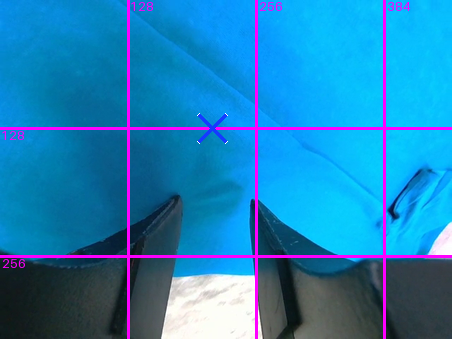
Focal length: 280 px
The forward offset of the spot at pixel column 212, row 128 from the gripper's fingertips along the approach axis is 26 mm.
